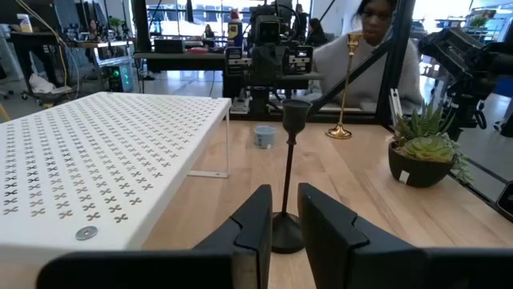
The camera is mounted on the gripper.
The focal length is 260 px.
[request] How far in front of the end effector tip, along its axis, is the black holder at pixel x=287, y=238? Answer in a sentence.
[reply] The forward offset of the black holder at pixel x=287, y=238 from the gripper's fingertips along the gripper's pointing direction is 15.3cm.
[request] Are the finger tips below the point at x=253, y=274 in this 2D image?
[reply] No.
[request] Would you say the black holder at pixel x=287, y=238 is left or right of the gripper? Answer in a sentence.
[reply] Relative to the end effector, the black holder at pixel x=287, y=238 falls on the right.
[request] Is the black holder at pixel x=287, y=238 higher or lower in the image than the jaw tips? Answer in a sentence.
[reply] In the image, the black holder at pixel x=287, y=238 appears lower than the jaw tips.
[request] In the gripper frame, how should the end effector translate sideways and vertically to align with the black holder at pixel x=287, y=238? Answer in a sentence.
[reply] To line the gripper up with the black holder at pixel x=287, y=238 in its own frame, it should move 2.3cm to the right and 14.9cm down.
